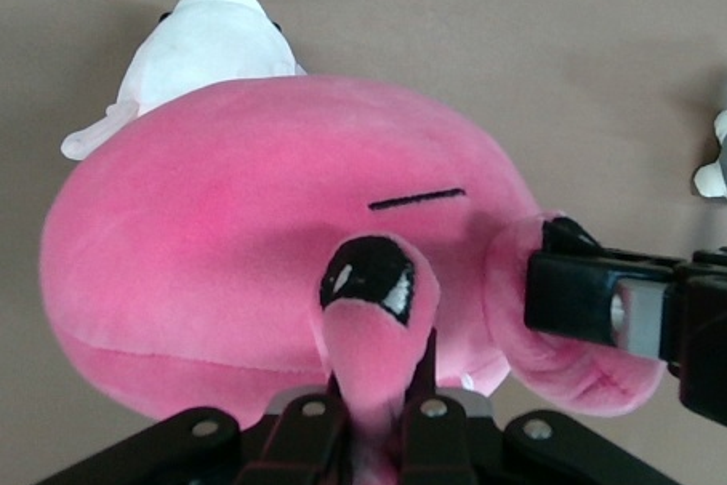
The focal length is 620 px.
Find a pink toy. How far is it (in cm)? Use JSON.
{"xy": [274, 234], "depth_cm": 17.2}
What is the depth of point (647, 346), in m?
0.150
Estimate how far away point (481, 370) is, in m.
0.181
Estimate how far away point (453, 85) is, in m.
0.579
